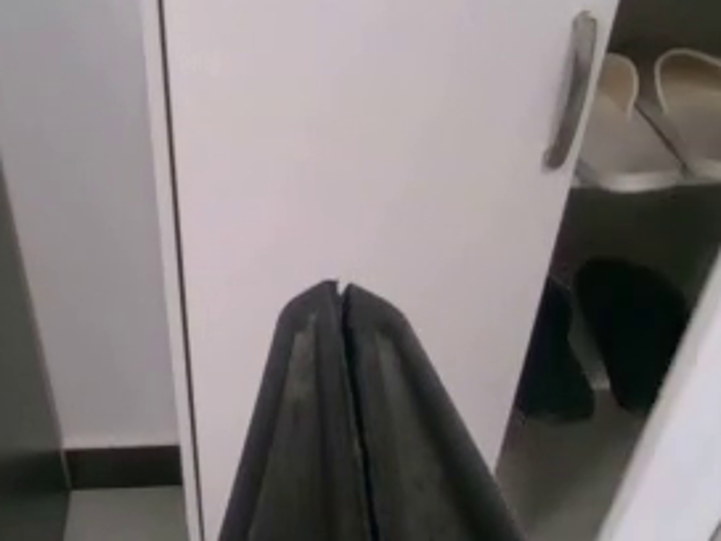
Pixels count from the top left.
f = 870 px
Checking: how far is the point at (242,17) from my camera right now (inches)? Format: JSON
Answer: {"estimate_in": 17.7}
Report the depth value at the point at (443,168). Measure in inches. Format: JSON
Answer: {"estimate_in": 20.4}
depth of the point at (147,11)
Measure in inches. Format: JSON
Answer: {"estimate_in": 17.2}
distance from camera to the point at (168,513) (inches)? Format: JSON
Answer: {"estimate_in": 37.9}
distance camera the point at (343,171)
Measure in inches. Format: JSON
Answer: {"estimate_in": 20.0}
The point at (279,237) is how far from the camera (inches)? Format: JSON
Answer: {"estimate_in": 20.8}
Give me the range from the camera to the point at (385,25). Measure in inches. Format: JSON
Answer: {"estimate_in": 18.3}
